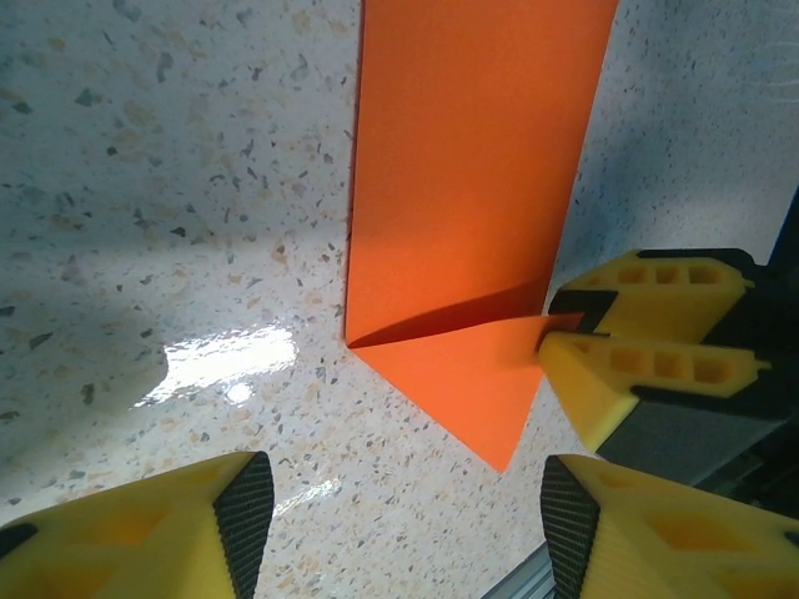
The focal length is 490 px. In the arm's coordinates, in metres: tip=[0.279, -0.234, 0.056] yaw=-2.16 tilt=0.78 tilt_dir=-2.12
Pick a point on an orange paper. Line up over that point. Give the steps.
Orange paper: pixel (478, 87)
Going straight down, the gripper lands at: (279, 378)
Error right in the image ≈ 0.070 m
Error up in the image ≈ 0.066 m
Image right, in the arm's axes = (cos(yaw), sin(yaw)) = (cos(-2.16), sin(-2.16)) = (-0.556, -0.831)
Image up, in the arm's axes = (-sin(yaw), cos(yaw)) = (0.831, -0.556)
Move = error right × image right + error up × image up = 0.070 × (-0.556, -0.831) + 0.066 × (0.831, -0.556) = (0.016, -0.095) m
Goal = tip + move = (0.279, -0.234) + (0.016, -0.095) = (0.295, -0.329) m
Length of the move = √(0.016² + (-0.095)²) = 0.096 m
Lined up to begin with (within 0.02 m)? 0.096 ≥ 0.02, so no
